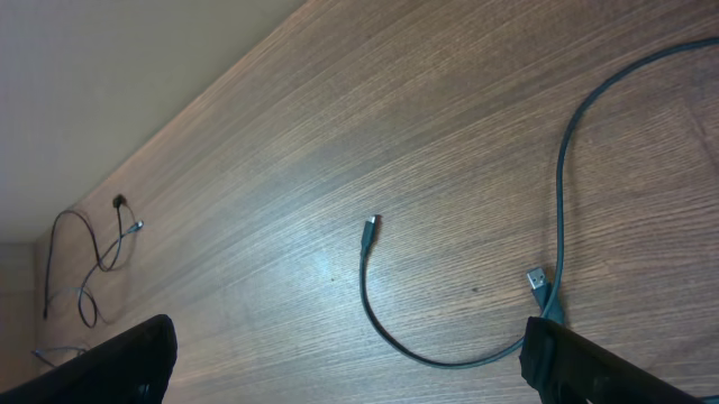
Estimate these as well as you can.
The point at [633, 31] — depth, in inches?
~10.1 in.
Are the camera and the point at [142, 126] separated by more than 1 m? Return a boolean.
False
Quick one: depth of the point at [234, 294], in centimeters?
~45.2 cm.
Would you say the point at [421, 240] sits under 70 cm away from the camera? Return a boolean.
True
